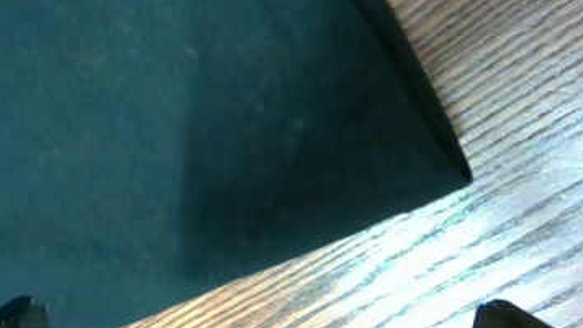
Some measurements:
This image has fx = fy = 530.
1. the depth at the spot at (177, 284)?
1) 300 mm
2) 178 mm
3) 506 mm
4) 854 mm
2
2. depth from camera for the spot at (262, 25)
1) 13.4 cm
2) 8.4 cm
1
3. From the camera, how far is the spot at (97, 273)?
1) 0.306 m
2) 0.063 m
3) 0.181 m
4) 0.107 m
3
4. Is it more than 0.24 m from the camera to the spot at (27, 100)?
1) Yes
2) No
2
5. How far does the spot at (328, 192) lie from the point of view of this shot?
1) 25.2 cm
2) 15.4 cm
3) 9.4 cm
2
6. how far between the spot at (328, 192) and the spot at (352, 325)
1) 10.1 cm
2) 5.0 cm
2
